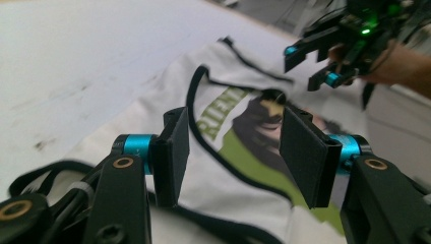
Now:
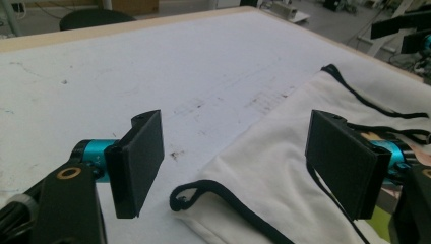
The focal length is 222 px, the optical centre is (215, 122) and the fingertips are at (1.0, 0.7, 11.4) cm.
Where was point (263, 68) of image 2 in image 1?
[170, 44]
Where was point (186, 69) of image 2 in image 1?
[74, 47]
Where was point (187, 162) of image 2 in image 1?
[57, 151]
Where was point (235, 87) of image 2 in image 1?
[133, 65]
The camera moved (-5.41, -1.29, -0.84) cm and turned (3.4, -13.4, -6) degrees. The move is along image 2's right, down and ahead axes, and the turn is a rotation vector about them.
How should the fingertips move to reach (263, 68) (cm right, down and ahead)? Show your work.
In image 1: (170, 44)
Lens distortion: small
Corrected for the turn = (170, 44) rotated by (-3.4, 13.4, 6) degrees = (230, 58)
Shift in x = 230 - 263 = -33 px
Pixels from centre = 230 - 215 = 15 px
Depth = (focal length × move right - pixels from centre × move ahead) / shift = (222 × (-5.41) - 15 × (-0.84)) / (-33) = (-1201.02 - (-12.6)) / (-33) = -1188.42 / (-33) = 36.0 cm
Right of the camera = (x - centre x) × depth / focal length = (263 - 215) × 36.0 / 222 = 7.8 cm
Down from the camera = (y - centre y) × depth / focal length = (68 - 122) × 36.0 / 222 = -8.8 cm
From the fingertips = (right, down, depth) - fingertips = (7.8, -8.8, 36.0) - (1.0, 0.7, 11.4) = (6.8, -9.5, 24.6) cm
Between the fingers? no
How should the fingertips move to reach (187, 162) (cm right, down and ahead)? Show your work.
In image 1: (57, 151)
Lens distortion: small
Corrected for the turn = (57, 151) rotated by (-3.4, 13.4, 6) degrees = (122, 148)
Shift in x = 122 - 187 = -65 px
Pixels from centre = 122 - 215 = -93 px
Depth = (focal length × move right - pixels from centre × move ahead) / shift = (222 × (-5.41) - (-93) × (-0.84)) / (-65) = (-1201.02 - 78.12) / (-65) = -1279.14 / (-65) = 19.7 cm
Right of the camera = (x - centre x) × depth / focal length = (187 - 215) × 19.7 / 222 = -2.5 cm
Down from the camera = (y - centre y) × depth / focal length = (162 - 122) × 19.7 / 222 = 3.5 cm
From the fingertips = (right, down, depth) - fingertips = (-2.5, 3.5, 19.7) - (1.0, 0.7, 11.4) = (-3.5, 2.8, 8.3) cm
Between the fingers? no
